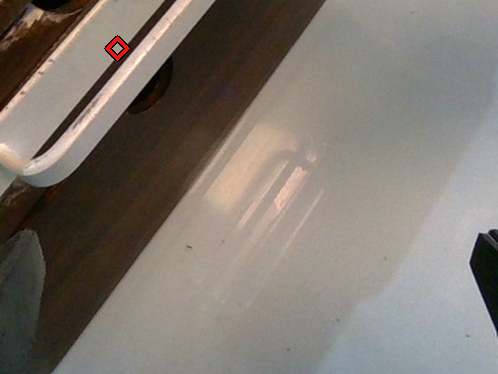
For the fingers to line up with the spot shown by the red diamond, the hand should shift 4.8cm left.
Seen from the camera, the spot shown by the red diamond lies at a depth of 24.9cm.
